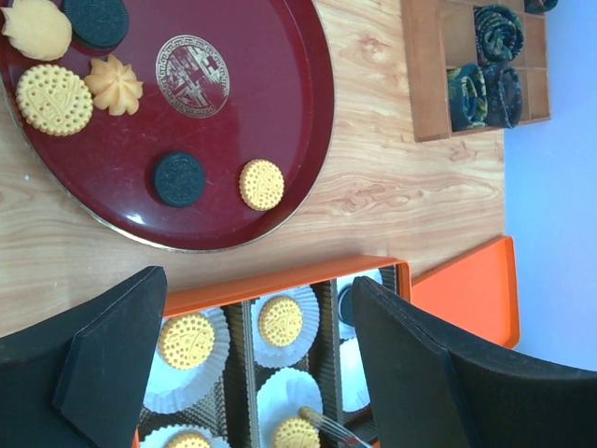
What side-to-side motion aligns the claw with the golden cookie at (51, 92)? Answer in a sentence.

It's 14.4 cm left.

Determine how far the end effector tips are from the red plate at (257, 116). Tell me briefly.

About 27.1 cm.

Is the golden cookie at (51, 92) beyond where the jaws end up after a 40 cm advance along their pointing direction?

no

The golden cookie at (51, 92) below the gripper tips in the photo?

No.

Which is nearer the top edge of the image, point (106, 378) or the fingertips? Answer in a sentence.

The fingertips are closer to the top edge than point (106, 378).

